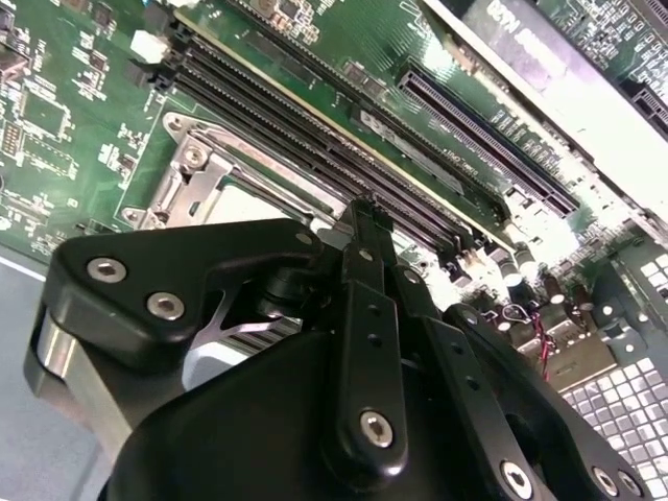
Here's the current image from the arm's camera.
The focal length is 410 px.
Query: Is the spot at (599, 453) nearer than 160 millimetres to the camera or not? Reply YES or NO.
Result: YES
Query: Is the spot at (224, 416) at less than 100 millimetres from the camera? Reply YES or NO.
Result: YES
Query: What's the difference between how far the spot at (112, 213) is and how far the spot at (449, 151) is from the camera? [millimetres] Answer in a sentence.
Result: The spot at (112, 213) is 31 millimetres farther back.
